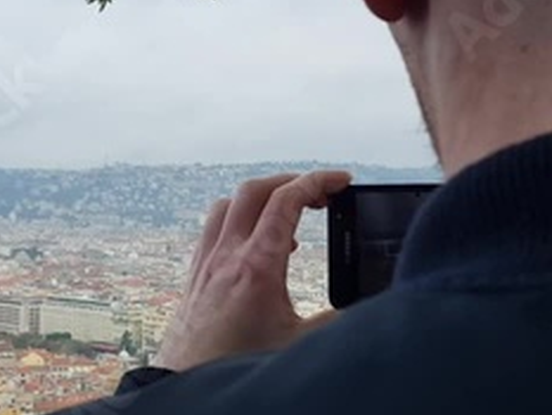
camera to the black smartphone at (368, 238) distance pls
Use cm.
Roughly 105.9 cm from the viewpoint.

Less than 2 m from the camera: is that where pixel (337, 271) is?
Yes

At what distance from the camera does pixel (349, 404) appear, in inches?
About 26.5 in.

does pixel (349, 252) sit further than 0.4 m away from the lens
Yes

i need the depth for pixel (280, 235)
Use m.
Looks like 0.981 m.

